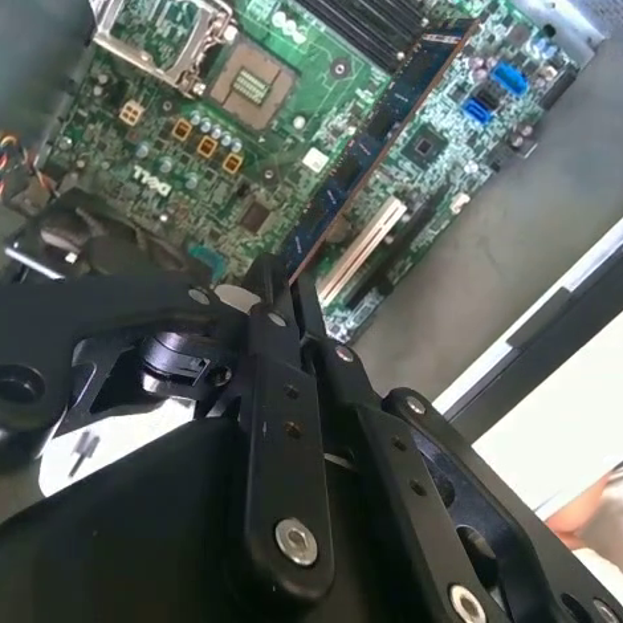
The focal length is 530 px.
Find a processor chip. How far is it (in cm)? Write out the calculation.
Position in the image: (252, 86)
Opposite edges: (234, 116), (270, 54)
Size in pixels = √((270 - 234)² + (116 - 54)²) = 72 px
Actual size ≈ 4.1 cm
Depth = focal length × actual size / size in pixels = 530 × 4.1 / 72 = 30.2 cm
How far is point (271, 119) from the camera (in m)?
0.323
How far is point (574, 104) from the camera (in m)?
0.302
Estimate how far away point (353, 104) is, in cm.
32.0
